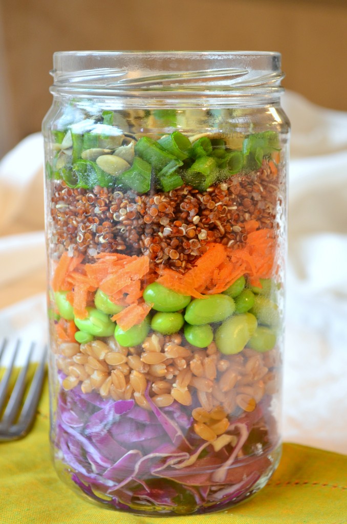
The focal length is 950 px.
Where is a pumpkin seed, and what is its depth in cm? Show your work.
Pixel: (112, 165)
Edge pixels: (96, 160), (128, 168)
Size in the image = √((128 − 96)² + (168 − 160)²) = 33 px
Actual size ≈ 1.1 cm
Depth = focal length × actual size / size in the image = 950 × 1.1 / 33 = 31.7 cm
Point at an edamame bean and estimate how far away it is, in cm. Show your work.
Pixel: (209, 309)
Edge pixels: (185, 315), (234, 303)
Size in the image = √((234 − 185)² + (315 − 303)²) = 50 px
Actual size ≈ 1.7 cm
Depth = focal length × actual size / size in the image = 950 × 1.7 / 50 = 32.3 cm
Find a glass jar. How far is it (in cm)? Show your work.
Pixel: (166, 275)
Edge pixels: (166, 55), (166, 514)
Size in the image = 514 − 55 = 459 px
Actual size ≈ 15.9 cm
Depth = focal length × actual size / size in the image = 950 × 15.9 / 459 = 32.9 cm
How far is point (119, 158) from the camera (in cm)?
31.7
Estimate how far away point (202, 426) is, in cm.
33.5
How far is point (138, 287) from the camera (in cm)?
32.2
